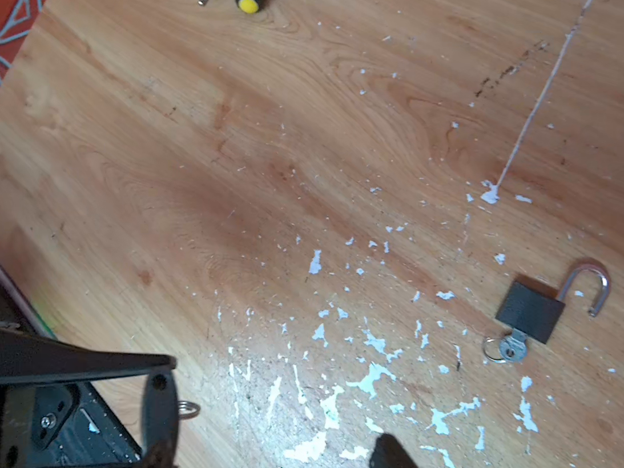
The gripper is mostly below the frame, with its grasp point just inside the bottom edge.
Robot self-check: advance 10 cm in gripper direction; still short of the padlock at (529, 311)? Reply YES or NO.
YES
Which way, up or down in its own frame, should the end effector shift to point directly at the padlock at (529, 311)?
It's down in the gripper's frame.
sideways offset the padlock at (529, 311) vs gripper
Best guess: 6.8 in right.
